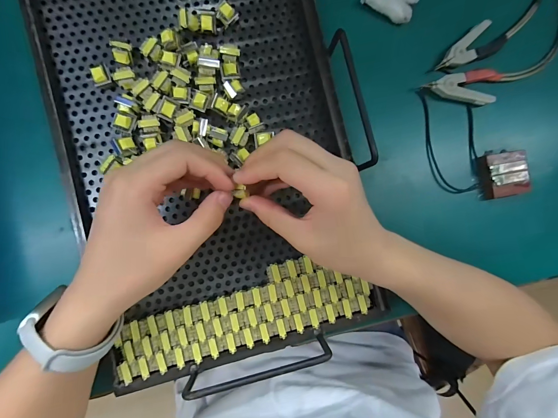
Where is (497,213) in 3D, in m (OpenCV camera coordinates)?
(0.290, 0.006, 0.387)

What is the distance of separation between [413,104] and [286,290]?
249 millimetres

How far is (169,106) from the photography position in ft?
0.889

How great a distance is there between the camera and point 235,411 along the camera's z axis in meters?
0.360

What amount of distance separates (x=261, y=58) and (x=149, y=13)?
120mm

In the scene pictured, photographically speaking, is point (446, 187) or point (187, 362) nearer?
point (187, 362)

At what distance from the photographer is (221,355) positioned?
27.5 centimetres

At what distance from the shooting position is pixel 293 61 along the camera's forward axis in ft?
1.004

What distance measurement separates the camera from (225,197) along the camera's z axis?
218 millimetres

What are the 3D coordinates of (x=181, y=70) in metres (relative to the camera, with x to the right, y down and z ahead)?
(-0.095, -0.134, 0.281)

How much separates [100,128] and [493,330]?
1.374 feet

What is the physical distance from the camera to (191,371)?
273mm

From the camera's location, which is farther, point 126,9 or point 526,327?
point 126,9

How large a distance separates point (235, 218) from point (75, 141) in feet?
0.567

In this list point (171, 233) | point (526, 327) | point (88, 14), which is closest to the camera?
point (171, 233)

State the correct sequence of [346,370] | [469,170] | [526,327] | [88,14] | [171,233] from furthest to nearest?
[346,370]
[469,170]
[88,14]
[526,327]
[171,233]

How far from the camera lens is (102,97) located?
0.945 feet

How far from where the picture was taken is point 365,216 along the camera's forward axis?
0.219m

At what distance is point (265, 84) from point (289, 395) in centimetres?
37.2

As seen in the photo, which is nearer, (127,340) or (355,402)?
(127,340)

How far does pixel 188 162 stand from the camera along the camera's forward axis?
0.197 m

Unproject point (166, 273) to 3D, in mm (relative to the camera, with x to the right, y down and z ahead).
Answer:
(-78, 45, 201)

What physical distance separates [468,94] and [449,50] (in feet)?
0.179
